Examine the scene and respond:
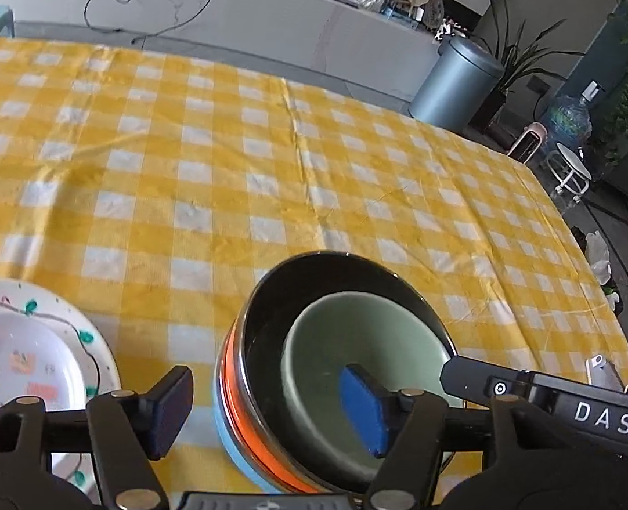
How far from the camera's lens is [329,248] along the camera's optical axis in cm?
37.5

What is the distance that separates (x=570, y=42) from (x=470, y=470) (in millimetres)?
2452

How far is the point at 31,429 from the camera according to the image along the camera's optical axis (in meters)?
0.069

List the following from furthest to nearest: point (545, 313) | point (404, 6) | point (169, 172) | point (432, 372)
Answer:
point (404, 6)
point (545, 313)
point (169, 172)
point (432, 372)

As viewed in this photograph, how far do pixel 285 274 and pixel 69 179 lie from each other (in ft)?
0.719

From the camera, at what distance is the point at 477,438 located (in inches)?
3.54

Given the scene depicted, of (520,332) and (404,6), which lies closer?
(520,332)

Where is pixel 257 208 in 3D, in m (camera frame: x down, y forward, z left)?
(-0.040, 0.369, 0.048)

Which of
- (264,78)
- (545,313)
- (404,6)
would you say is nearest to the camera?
(545,313)

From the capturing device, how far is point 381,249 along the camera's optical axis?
405 mm

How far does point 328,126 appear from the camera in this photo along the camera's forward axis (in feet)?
1.681

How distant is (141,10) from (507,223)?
133.5cm

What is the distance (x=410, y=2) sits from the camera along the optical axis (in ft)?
5.061

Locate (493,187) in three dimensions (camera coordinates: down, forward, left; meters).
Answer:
(-0.103, 0.617, -0.275)

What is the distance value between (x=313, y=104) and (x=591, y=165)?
6.818ft

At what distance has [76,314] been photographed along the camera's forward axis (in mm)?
221

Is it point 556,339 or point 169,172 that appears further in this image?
point 556,339

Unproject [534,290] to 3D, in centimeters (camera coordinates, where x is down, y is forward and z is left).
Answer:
(4.2, 48.9, -27.5)

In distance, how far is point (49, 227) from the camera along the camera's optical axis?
26.8cm

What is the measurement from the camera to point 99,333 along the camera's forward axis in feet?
0.725

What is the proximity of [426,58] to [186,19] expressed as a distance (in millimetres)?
961

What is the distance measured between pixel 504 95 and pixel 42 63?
2021 millimetres

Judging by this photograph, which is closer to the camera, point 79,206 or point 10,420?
point 10,420
